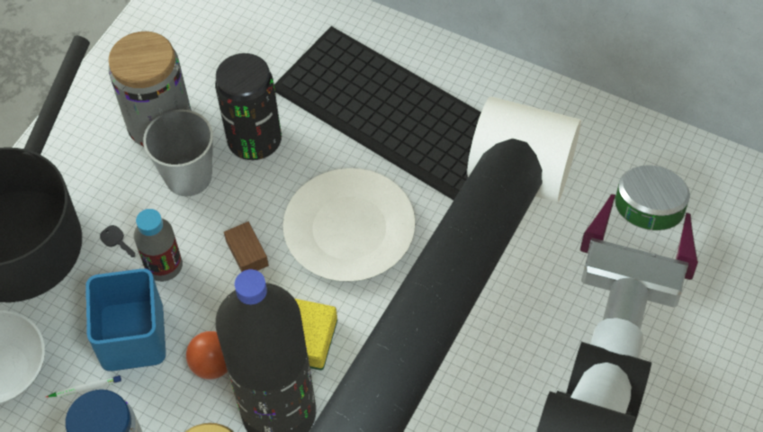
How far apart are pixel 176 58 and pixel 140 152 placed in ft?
0.50

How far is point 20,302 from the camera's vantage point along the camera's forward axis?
5.356ft

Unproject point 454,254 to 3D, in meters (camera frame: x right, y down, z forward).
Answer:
(0.064, 0.033, 1.156)

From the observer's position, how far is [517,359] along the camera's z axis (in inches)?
62.03

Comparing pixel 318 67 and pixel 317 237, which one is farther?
pixel 318 67

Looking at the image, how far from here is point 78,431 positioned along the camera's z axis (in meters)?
1.42

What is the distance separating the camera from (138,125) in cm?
170.2

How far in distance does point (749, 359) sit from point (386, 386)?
679 mm

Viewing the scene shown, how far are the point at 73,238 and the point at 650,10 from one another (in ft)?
2.50

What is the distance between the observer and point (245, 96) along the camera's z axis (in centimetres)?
161.6

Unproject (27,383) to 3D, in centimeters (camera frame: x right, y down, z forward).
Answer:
(-41.7, 19.8, 155.9)

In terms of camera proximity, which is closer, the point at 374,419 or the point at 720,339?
the point at 374,419

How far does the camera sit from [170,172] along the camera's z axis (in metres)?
1.64

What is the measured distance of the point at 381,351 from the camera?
1.07m

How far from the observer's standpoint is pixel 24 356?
1.59 metres

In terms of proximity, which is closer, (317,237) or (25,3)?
(317,237)

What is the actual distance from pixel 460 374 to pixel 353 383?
533 mm
